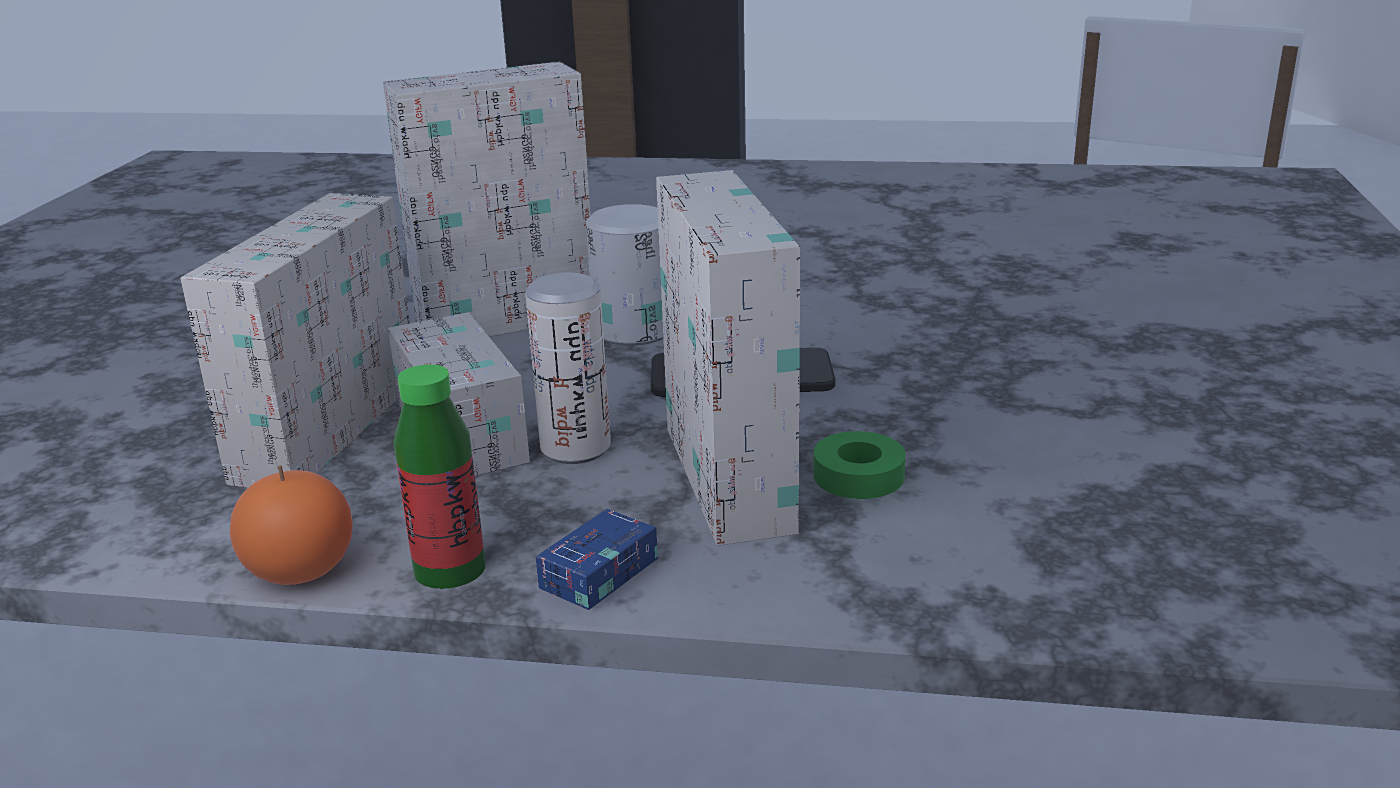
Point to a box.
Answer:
[597, 558]

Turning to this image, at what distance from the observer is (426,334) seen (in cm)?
98.3

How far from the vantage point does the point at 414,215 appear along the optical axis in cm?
108.6

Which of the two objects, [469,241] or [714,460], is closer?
[714,460]

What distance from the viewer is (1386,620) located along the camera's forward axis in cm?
74.2

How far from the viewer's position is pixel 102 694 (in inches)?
81.82

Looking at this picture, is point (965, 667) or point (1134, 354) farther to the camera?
point (1134, 354)

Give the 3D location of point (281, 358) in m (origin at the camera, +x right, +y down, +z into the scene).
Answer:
(-0.290, -0.025, 0.880)

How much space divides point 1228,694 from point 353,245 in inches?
26.40

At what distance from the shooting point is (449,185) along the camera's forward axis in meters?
1.088

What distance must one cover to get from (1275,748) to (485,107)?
1.525 metres

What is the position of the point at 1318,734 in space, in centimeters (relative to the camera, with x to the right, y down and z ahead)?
(93.1, 51.2, 191.0)

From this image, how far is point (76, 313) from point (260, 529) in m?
0.605

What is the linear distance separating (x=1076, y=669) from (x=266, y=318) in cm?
56.4

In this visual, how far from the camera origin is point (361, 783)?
1.875m

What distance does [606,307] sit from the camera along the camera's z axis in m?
1.119

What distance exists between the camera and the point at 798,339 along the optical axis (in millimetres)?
782

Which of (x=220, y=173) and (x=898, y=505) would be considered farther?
(x=220, y=173)
